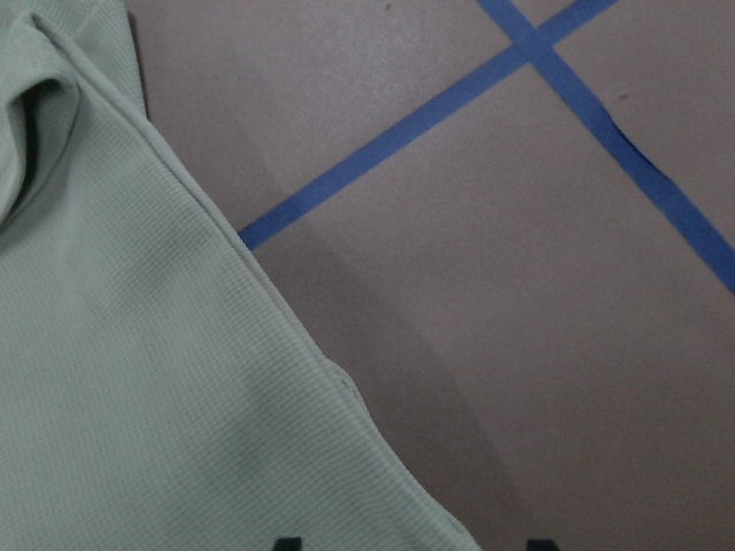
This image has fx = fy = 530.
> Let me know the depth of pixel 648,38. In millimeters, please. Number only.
195
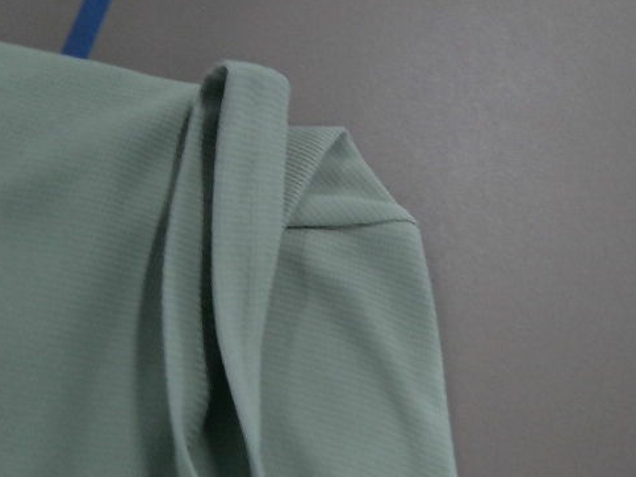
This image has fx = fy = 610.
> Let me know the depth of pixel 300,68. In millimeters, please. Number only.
262
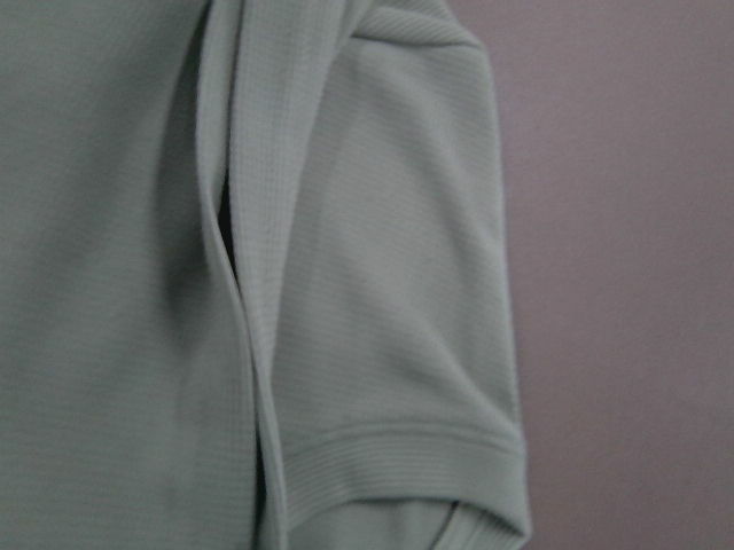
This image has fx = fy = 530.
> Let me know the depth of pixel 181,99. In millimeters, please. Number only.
170
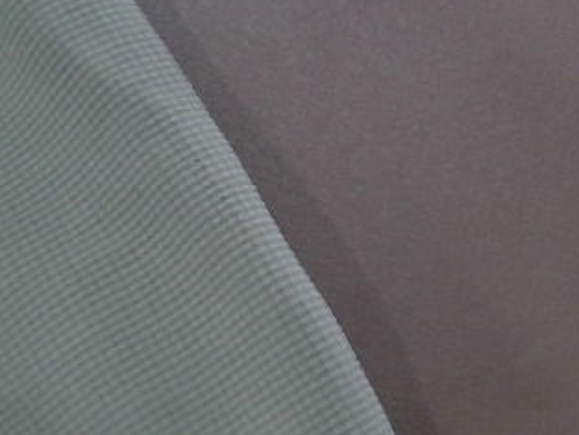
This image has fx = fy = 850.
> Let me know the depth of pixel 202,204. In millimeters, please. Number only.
177
